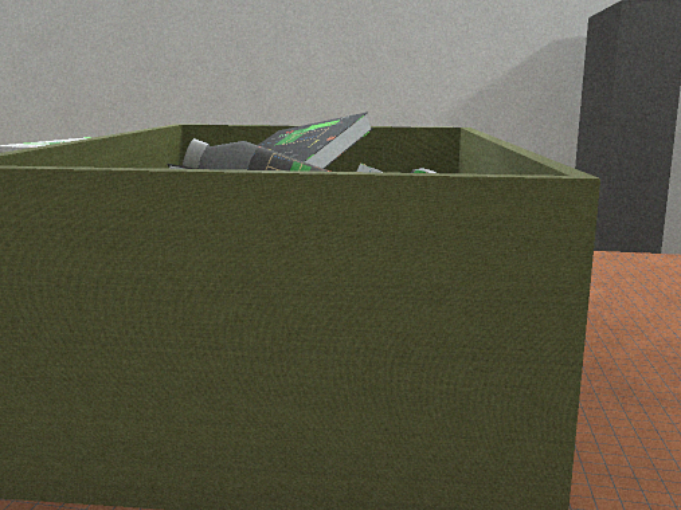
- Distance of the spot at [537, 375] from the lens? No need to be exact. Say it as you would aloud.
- Four hundred forty-nine millimetres
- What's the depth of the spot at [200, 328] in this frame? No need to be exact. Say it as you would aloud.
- Four hundred fifty-three millimetres
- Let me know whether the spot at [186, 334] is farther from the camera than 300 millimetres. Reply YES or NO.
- YES
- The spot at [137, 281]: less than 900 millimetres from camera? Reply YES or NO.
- YES
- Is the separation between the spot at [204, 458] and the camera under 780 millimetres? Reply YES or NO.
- YES
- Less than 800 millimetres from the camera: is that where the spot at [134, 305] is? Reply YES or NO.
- YES
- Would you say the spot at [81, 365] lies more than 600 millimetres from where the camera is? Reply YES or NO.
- NO
